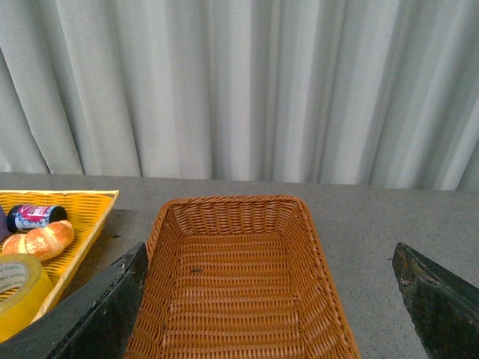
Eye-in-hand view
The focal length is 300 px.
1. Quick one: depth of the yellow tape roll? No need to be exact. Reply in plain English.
38 cm.
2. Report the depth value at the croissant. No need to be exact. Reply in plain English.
Roughly 45 cm.
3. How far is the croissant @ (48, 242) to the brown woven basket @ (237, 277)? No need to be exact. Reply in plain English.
Looks like 29 cm.
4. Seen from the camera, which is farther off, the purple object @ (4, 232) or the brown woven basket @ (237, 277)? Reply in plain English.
The purple object is further.
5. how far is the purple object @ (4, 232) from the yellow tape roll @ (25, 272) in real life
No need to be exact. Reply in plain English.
That's roughly 17 cm.
